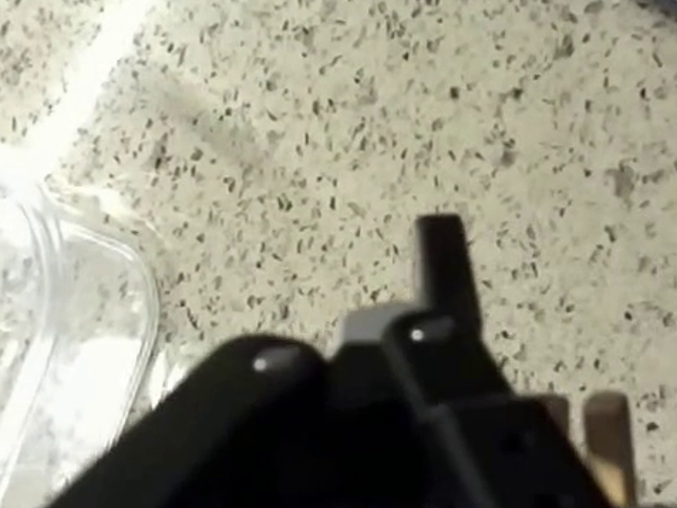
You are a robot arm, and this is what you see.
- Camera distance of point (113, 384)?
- 34.9cm
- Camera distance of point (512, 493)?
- 9.2cm
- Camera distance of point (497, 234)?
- 28.7cm
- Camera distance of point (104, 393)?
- 35.1cm
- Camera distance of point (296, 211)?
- 32.1cm
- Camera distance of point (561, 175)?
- 27.9cm
